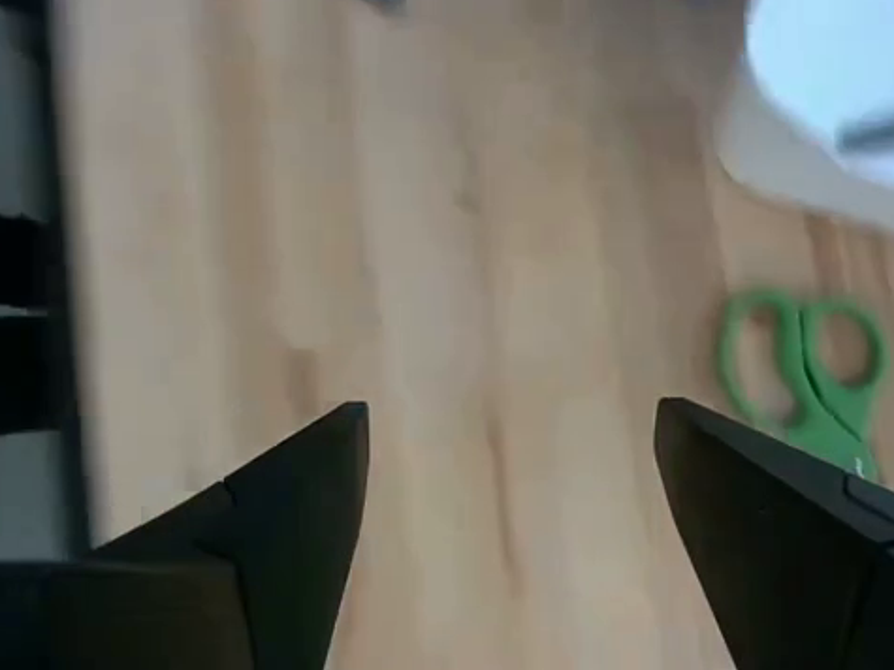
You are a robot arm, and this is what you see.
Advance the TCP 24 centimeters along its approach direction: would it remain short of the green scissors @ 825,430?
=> nope
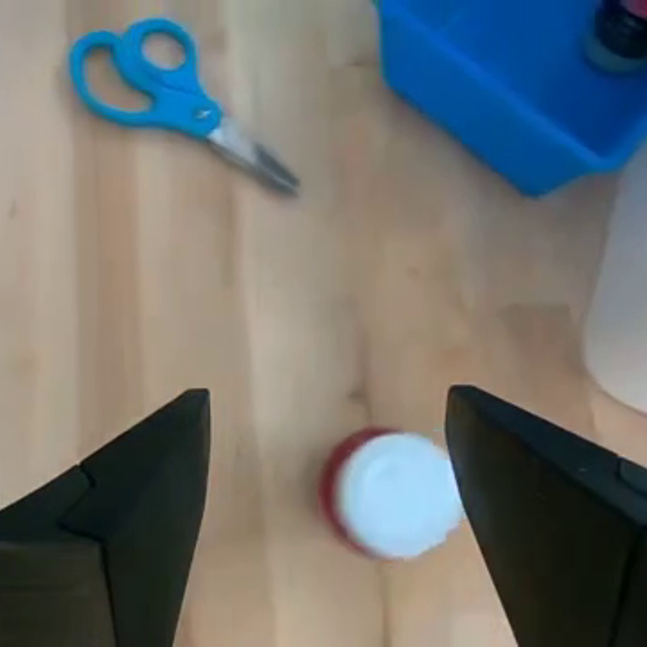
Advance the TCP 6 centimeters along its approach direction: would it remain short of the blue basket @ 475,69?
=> yep
